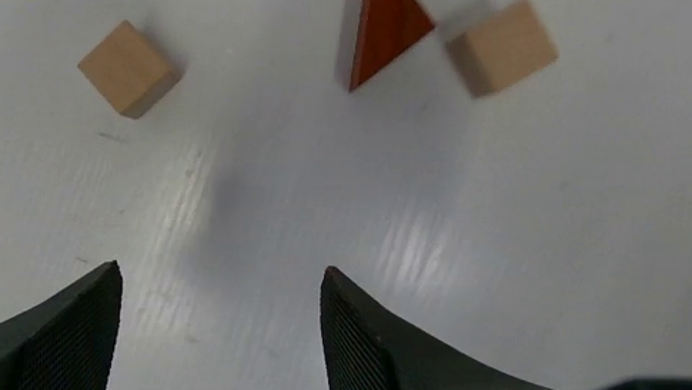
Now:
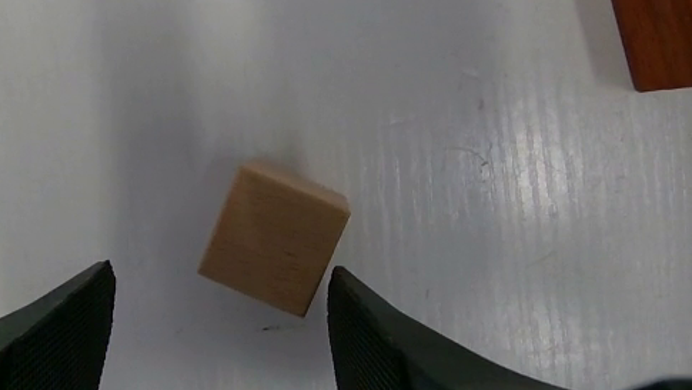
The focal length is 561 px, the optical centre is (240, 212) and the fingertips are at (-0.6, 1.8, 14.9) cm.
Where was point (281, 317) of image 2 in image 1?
[114, 122]
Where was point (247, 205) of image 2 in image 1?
[121, 42]
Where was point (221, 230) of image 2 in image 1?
[100, 49]
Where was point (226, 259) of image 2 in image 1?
[96, 66]
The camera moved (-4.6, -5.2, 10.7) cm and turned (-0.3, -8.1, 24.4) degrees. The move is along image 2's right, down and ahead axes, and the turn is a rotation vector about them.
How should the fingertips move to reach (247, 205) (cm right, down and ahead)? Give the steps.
Same point in image 1: (121, 42)
Lens distortion: small
Without the rotation = (121, 42) rotated by (0.3, 8.1, -24.4) degrees = (141, 90)
Parallax in y = 90 − 205 = -115 px
Pixels from centre = 90 − 212 = -122 px
Depth = (focal length × move down − pixels from centre × move ahead) ÷ parallax = (561 × (-5.2) − (-122) × 10.7) ÷ (-115) = (-2917.2 − (-1305.4)) ÷ (-115) = -1611.8 ÷ (-115) = 14.0 cm
Right of the camera = (x − centre x) × depth ÷ focal length = (247 − 240) × 14.0 ÷ 561 = 0.2 cm
Down from the camera = (y − centre y) × depth ÷ focal length = (205 − 212) × 14.0 ÷ 561 = -0.2 cm
From the fingertips = (right, down, depth) − fingertips = (0.2, -0.2, 14.0) − (-0.6, 1.8, 14.9) = (0.8, -2.0, -0.9) cm
Between the fingers? no
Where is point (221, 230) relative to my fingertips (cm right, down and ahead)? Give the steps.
Same point in image 1: (100, 49)
Lens distortion: small
Without the rotation = (100, 49) rotated by (0.3, 8.1, -24.4) degrees = (126, 105)
Parallax in y = 105 − 230 = -125 px
Pixels from centre = 105 − 212 = -107 px
Depth = (focal length × move down − pixels from centre × move ahead) ÷ parallax = (561 × (-5.2) − (-107) × 10.7) ÷ (-125) = (-2917.2 − (-1144.9)) ÷ (-125) = -1772.3 ÷ (-125) = 14.2 cm
Right of the camera = (x − centre x) × depth ÷ focal length = (221 − 240) × 14.2 ÷ 561 = -0.5 cm
Down from the camera = (y − centre y) × depth ÷ focal length = (230 − 212) × 14.2 ÷ 561 = 0.5 cm
From the fingertips = (right, down, depth) − fingertips = (-0.5, 0.5, 14.2) − (-0.6, 1.8, 14.9) = (0.1, -1.3, -0.7) cm
Between the fingers? maybe
